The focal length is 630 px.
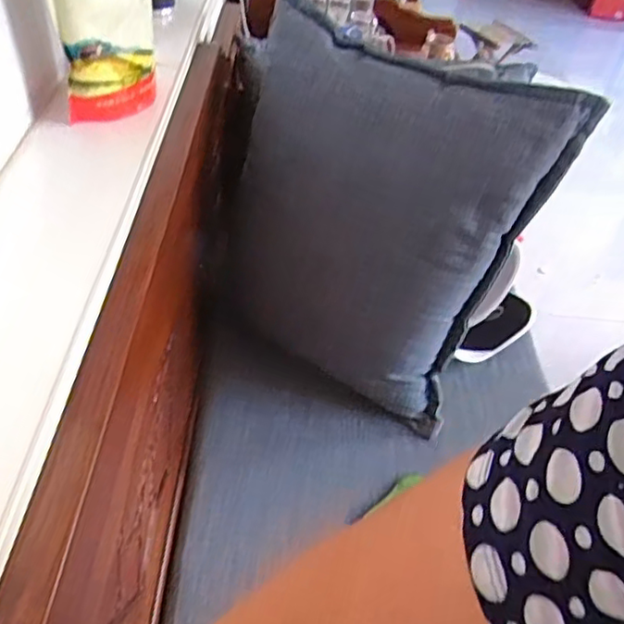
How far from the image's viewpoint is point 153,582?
73.8 cm

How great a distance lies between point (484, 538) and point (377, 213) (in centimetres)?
68.5

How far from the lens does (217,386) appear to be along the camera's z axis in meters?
1.01

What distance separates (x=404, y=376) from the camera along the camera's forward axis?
38.22 inches

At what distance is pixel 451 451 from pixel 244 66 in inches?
30.39

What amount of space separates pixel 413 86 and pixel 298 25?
0.667 ft

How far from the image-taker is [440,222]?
834 millimetres

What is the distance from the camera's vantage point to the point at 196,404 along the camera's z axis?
0.99 metres

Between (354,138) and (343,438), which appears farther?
(343,438)

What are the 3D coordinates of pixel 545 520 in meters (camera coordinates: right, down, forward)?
(0.077, 0.068, 0.205)

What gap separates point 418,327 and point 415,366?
0.07m

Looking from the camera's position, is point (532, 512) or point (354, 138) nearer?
point (532, 512)

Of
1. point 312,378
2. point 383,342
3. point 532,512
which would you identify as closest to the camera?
point 532,512

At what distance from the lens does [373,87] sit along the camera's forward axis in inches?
32.62

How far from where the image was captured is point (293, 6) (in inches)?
36.04

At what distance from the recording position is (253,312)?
1073 millimetres

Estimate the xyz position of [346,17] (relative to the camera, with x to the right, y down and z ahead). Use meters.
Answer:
(0.092, -0.778, 1.723)

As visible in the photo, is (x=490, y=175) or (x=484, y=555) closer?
(x=484, y=555)

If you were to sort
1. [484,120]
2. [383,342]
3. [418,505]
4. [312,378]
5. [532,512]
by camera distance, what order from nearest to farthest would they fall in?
1. [532,512]
2. [418,505]
3. [484,120]
4. [383,342]
5. [312,378]

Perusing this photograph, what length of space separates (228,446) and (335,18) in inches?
50.48

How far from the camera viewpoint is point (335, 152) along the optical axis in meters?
0.86

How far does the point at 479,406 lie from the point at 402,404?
0.15 m

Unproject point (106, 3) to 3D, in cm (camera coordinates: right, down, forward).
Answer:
(-20.0, -30.1, 63.3)
